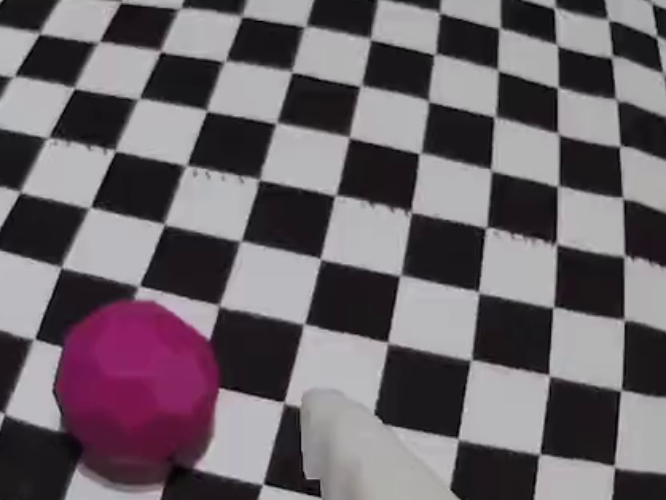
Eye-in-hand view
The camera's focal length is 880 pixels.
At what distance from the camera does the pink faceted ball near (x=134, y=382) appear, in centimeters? 16.4 cm
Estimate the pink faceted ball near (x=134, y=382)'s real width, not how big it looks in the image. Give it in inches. 1.3 in
